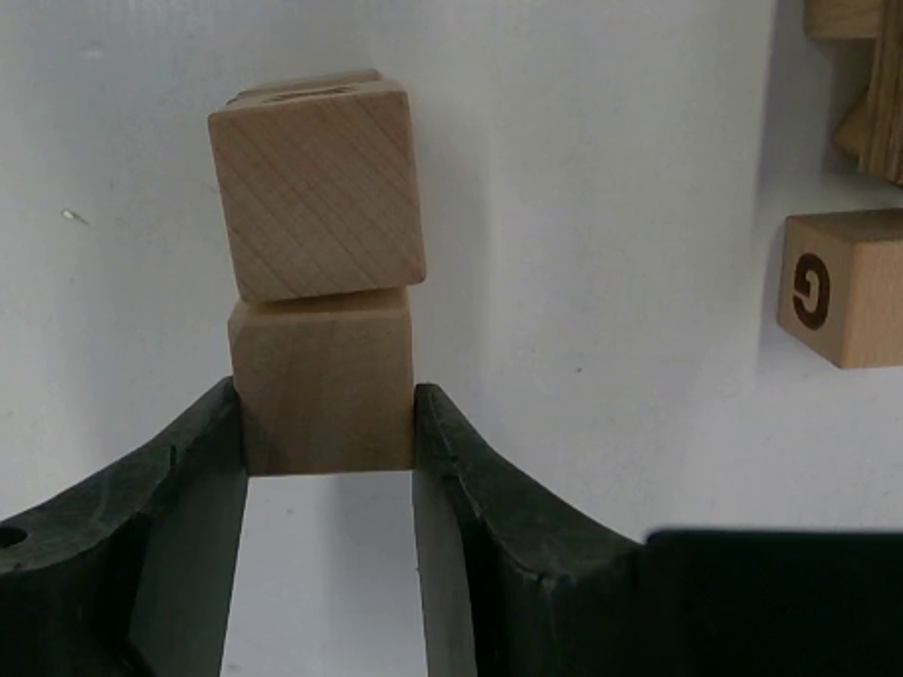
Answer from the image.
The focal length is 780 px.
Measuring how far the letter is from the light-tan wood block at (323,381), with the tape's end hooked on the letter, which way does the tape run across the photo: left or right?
Left
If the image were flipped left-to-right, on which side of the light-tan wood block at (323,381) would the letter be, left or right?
Left
